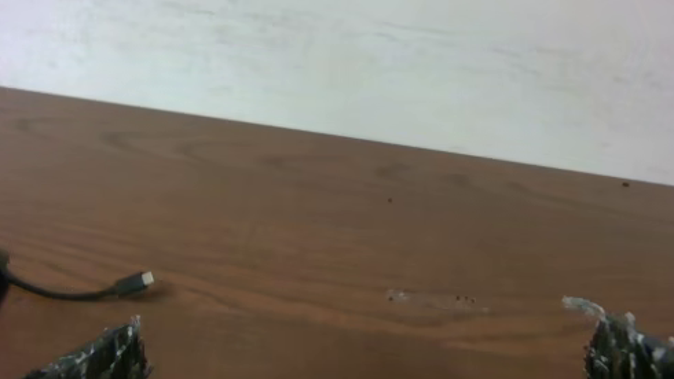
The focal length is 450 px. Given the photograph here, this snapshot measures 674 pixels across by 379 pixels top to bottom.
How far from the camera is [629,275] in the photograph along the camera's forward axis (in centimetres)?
41.1

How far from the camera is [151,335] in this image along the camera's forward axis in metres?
0.297

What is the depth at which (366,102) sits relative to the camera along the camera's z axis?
0.594 metres

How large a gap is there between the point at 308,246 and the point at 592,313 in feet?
0.807

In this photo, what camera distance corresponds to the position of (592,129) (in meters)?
0.586

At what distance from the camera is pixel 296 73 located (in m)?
0.585

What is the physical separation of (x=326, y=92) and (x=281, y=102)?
63 mm

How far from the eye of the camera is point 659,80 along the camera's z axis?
552 mm

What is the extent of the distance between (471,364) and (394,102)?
37.5 cm

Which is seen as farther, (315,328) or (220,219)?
(220,219)

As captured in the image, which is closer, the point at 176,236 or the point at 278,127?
the point at 176,236

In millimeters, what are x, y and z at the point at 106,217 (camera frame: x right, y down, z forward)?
(-204, 25, 403)

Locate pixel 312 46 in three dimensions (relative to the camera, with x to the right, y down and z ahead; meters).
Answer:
(-0.029, -0.181, 0.568)

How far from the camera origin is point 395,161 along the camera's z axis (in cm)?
57.1

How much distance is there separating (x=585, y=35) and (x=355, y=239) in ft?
1.285

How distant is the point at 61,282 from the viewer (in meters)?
0.330

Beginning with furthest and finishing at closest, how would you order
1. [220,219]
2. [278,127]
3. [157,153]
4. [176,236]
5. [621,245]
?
[278,127]
[157,153]
[621,245]
[220,219]
[176,236]

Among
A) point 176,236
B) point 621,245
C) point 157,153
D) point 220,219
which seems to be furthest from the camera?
point 157,153

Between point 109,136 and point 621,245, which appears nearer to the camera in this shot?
point 621,245

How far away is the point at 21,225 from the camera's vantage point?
0.382 metres

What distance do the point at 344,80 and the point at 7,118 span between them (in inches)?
16.25

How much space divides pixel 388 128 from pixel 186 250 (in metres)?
0.332

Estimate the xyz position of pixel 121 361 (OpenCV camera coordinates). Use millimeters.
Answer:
(-43, 35, 91)
